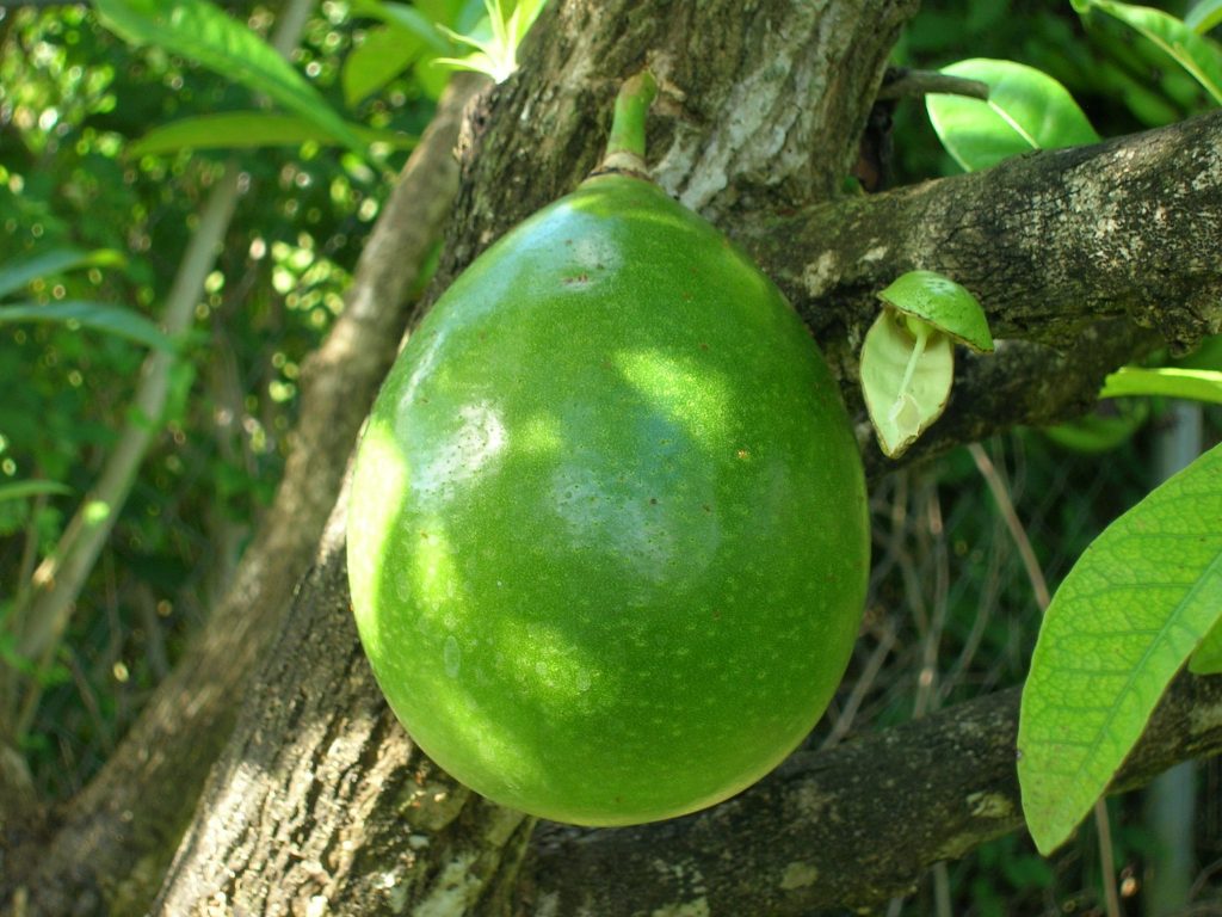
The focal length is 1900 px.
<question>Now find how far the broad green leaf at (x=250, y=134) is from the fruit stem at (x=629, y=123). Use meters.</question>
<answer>0.337 m</answer>
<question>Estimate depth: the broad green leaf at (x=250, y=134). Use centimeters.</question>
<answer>78.3 cm</answer>
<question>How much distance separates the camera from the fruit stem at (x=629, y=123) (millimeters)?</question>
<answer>487 mm</answer>
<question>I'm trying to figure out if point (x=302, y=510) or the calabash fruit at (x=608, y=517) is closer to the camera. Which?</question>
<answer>the calabash fruit at (x=608, y=517)</answer>
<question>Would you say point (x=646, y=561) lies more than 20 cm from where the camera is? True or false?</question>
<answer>true</answer>
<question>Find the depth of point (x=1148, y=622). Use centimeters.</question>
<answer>37.7 cm</answer>
